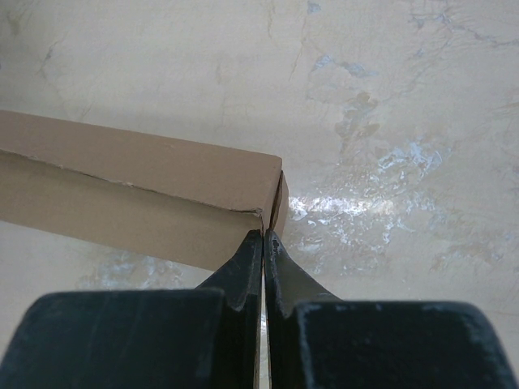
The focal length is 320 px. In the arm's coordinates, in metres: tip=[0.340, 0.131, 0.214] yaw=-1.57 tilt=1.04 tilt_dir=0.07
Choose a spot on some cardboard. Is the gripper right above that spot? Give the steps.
Cardboard: at (109, 173)
Going straight down, the gripper lands at: (284, 245)
Offset right in the picture ≈ -0.082 m
Offset up in the picture ≈ 0.033 m
Picture right, in the arm's axes = (cos(yaw), sin(yaw)) = (cos(-1.57), sin(-1.57)) = (0.001, -1.000)
Picture up, in the arm's axes = (-sin(yaw), cos(yaw)) = (1.000, 0.001)
Move = offset right × picture right + offset up × picture up = -0.082 × (0.001, -1.000) + 0.033 × (1.000, 0.001) = (0.033, 0.082) m
Goal = tip + move = (0.340, 0.131) + (0.033, 0.082) = (0.373, 0.213) m
Distance to move = √(0.033² + 0.082²) = 0.088 m
Lined up (within 0.02 m)? 0.088 ≥ 0.02, so no
